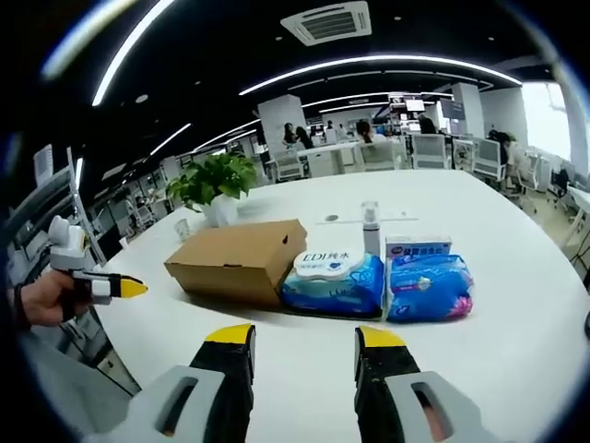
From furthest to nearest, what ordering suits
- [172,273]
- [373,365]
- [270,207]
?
1. [270,207]
2. [172,273]
3. [373,365]

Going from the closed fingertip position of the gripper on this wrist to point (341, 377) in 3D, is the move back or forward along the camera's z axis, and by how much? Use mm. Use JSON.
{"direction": "forward", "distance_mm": 54}

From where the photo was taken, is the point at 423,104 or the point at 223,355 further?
the point at 423,104

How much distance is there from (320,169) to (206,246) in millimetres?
2989

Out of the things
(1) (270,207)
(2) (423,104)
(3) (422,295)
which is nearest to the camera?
(3) (422,295)

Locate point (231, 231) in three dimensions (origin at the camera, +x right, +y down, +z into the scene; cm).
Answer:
(-16.1, -1.4, 41.1)

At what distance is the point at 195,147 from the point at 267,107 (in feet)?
8.061

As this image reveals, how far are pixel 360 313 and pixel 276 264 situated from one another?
0.144 m

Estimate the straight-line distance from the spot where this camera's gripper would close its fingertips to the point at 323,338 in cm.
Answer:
14.0

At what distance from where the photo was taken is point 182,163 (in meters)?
4.792

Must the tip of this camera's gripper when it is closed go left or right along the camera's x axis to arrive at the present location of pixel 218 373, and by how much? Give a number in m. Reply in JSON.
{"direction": "left", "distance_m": 0.045}

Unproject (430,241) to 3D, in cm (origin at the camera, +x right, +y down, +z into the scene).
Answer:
(19.9, 0.6, 26.5)

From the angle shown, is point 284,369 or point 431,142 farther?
point 431,142

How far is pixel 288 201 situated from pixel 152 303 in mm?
641

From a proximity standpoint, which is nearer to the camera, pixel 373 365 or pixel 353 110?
pixel 373 365

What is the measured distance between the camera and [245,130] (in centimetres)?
500.7

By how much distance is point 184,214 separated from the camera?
1253 mm

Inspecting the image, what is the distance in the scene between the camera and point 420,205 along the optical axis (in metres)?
0.513

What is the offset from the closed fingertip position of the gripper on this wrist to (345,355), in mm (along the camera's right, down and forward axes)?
(39, 92, 80)

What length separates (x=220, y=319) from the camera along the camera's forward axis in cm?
30.5

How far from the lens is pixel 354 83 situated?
4347mm

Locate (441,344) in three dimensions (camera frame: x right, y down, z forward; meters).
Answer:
(0.171, 0.134, 0.173)

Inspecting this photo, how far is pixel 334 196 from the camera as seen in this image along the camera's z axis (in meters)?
0.752

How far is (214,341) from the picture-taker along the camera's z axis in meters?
0.081

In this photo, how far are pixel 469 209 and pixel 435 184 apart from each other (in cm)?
27.0

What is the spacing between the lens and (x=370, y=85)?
14.273ft

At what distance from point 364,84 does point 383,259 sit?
639.5cm
